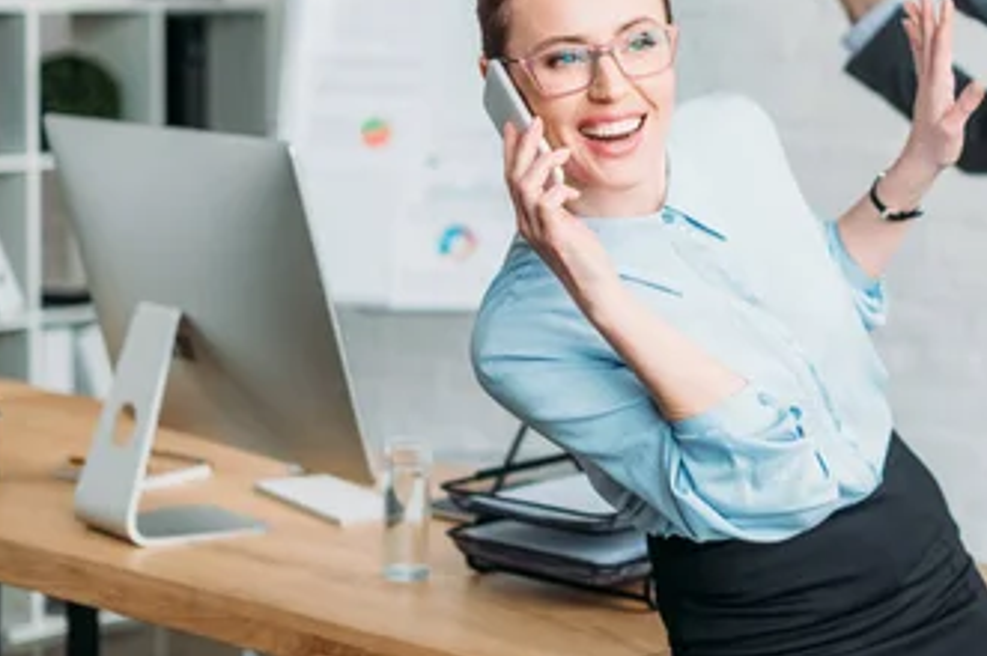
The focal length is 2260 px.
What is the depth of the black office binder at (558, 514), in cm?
229.5
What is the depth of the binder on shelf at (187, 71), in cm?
495.3
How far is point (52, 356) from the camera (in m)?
4.719
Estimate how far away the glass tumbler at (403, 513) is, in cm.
245.9
